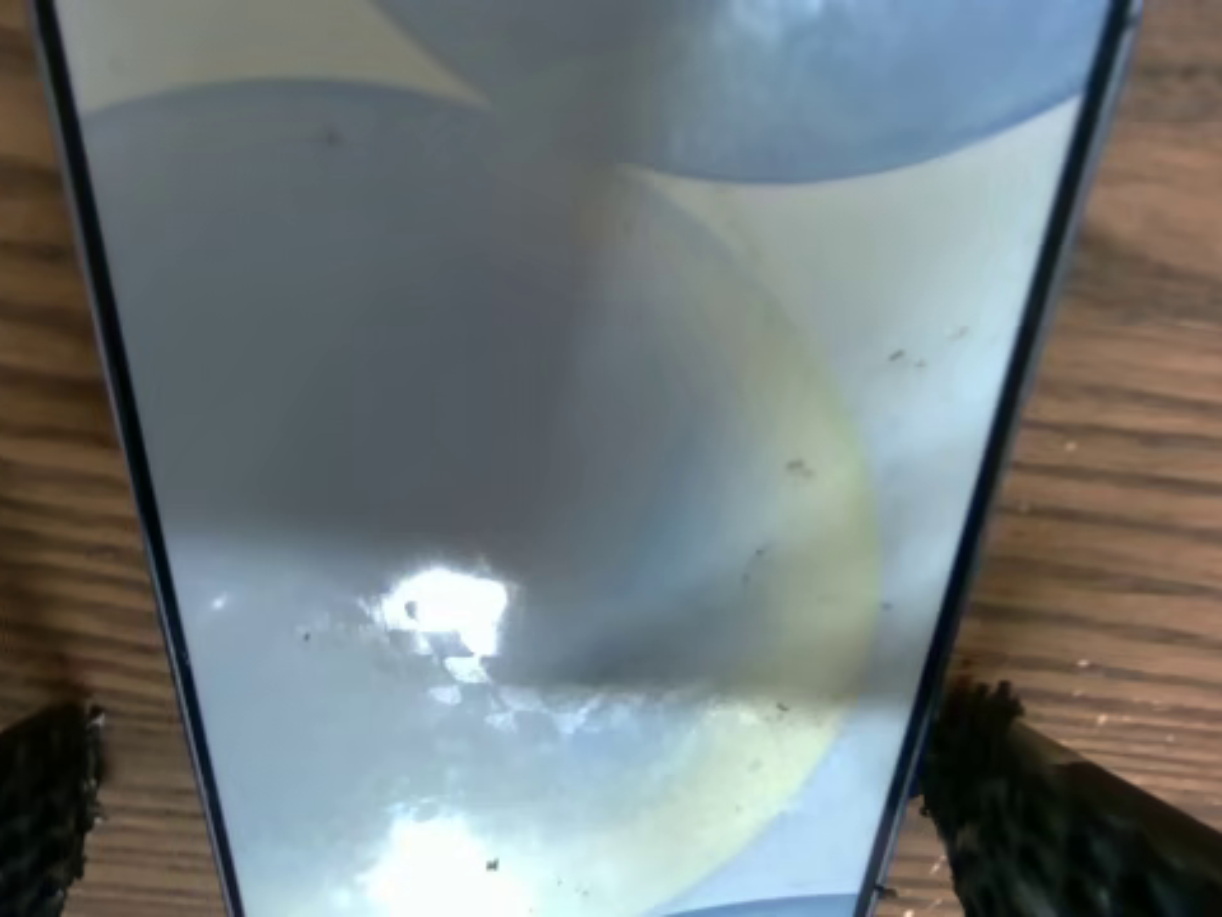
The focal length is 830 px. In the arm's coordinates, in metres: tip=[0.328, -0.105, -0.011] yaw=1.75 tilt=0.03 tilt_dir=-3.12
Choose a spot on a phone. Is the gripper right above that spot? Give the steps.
Phone: at (574, 271)
Where the gripper would land: (484, 753)
Offset right in the picture ≈ 0.006 m
Offset up in the picture ≈ 0.057 m
Picture right, in the arm's axes = (cos(yaw), sin(yaw)) = (cos(1.75), sin(1.75)) = (-0.178, 0.984)
Picture up, in the arm's axes = (-sin(yaw), cos(yaw)) = (-0.984, -0.178)
Move = offset right × picture right + offset up × picture up = 0.006 × (-0.178, 0.984) + 0.057 × (-0.984, -0.178) = (-0.057, -0.004) m
Target = tip + move = (0.328, -0.105) + (-0.057, -0.004) = (0.271, -0.109) m
Length of the move = √((-0.057)² + (-0.004)²) = 0.057 m
Lined up (within 0.02 m)? 0.057 ≥ 0.02, so no
